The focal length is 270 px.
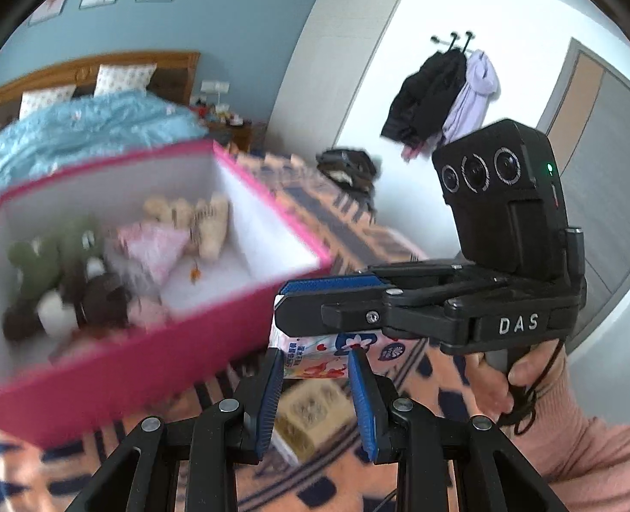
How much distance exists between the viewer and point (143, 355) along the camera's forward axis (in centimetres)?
11.5

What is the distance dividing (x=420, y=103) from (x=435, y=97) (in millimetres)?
90

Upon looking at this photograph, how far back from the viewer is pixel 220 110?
6.123ft

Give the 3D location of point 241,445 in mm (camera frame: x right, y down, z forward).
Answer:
(-21, 53, 59)

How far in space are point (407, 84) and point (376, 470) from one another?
1.524 metres

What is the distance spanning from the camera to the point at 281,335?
0.110 metres

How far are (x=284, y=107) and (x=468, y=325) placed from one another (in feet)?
8.163

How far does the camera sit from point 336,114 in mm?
1767

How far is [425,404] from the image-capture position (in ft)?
0.798

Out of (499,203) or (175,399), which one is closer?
(499,203)

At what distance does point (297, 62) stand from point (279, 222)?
7.746 ft

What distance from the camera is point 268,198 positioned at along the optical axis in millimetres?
248

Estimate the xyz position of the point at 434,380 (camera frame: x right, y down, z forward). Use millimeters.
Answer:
(147, 148, 272)

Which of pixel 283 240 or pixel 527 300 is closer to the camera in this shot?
pixel 527 300

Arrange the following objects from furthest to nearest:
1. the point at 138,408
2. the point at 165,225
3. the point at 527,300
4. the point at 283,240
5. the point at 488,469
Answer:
the point at 165,225, the point at 283,240, the point at 138,408, the point at 527,300, the point at 488,469

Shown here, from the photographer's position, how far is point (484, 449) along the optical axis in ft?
0.151

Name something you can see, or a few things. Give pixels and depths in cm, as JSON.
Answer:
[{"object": "small yellowish box", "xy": [307, 418], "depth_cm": 17.7}]

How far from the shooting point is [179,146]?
273 millimetres
